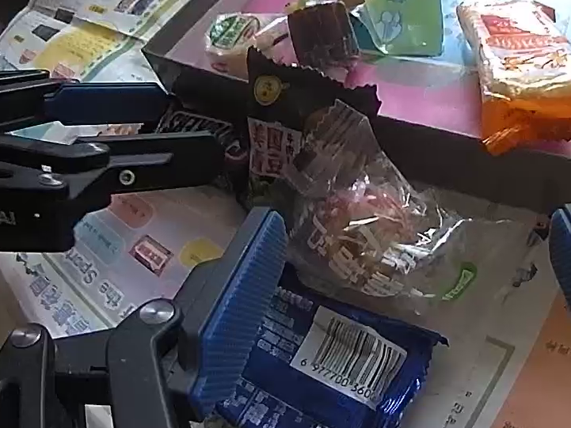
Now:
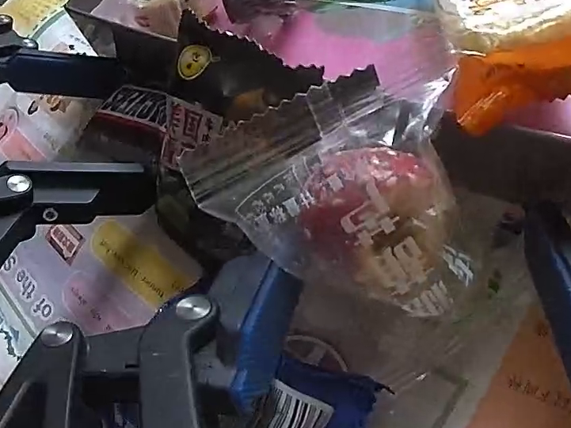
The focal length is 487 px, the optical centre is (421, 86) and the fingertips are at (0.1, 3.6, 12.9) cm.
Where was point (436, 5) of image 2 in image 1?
[477, 58]
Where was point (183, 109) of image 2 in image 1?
[265, 128]
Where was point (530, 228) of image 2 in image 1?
[557, 233]
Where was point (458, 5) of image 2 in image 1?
[493, 60]
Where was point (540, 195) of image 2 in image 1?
[563, 205]
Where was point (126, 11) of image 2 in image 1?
[202, 57]
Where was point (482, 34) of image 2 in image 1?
[509, 85]
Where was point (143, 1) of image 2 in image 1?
[222, 50]
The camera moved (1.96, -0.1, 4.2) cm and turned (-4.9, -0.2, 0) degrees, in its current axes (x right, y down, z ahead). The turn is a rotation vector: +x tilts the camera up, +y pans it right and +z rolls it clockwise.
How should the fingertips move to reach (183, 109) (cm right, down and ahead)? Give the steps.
Match in image 1: (265, 128)
Lens distortion: too large to triangulate
Depth ≈ 11.6 cm
Right of the camera ≈ -6.2 cm
Down from the camera ≈ 0.6 cm
From the fingertips = (right, down, depth) − fingertips = (-6.2, 0.6, 11.6) − (0.1, 3.6, 12.9) = (-6.3, -3.0, -1.3) cm
Would the fingertips close on that exact spot? no
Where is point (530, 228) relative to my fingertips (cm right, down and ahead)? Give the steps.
Match in image 1: (557, 233)
Lens distortion: too large to triangulate
Depth ≈ 11.2 cm
Right of the camera ≈ 2.6 cm
Down from the camera ≈ 3.4 cm
From the fingertips = (right, down, depth) − fingertips = (2.6, 3.4, 11.2) − (0.1, 3.6, 12.9) = (2.5, -0.2, -1.7) cm
Would the fingertips close on that exact spot? maybe
